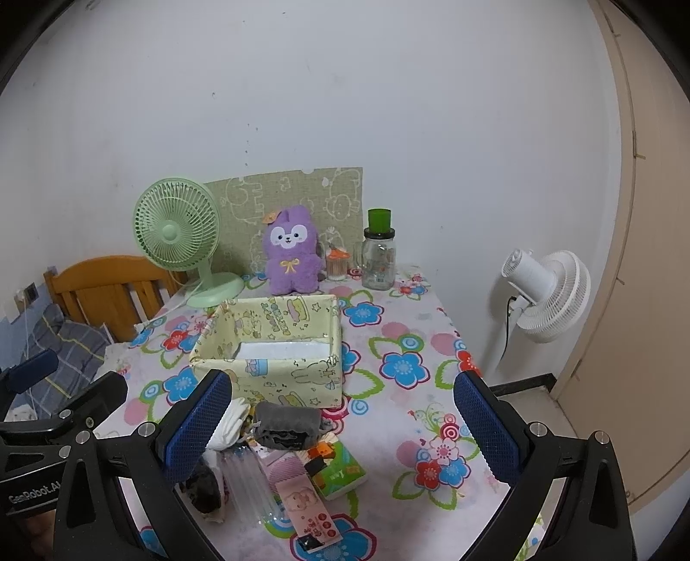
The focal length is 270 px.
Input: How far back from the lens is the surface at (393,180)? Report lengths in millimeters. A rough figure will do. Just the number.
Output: 638
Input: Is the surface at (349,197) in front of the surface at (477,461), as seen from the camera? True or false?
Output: false
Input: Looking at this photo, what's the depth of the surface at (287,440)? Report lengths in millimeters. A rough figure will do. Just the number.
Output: 257
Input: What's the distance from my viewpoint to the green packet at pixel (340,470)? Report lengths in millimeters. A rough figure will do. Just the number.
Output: 239
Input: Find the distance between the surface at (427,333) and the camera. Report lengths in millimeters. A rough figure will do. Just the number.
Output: 480
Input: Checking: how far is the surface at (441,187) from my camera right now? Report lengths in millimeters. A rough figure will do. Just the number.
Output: 643
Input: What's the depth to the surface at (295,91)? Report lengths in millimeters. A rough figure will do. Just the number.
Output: 514
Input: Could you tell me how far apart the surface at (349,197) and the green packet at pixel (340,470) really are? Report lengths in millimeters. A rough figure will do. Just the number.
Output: 611
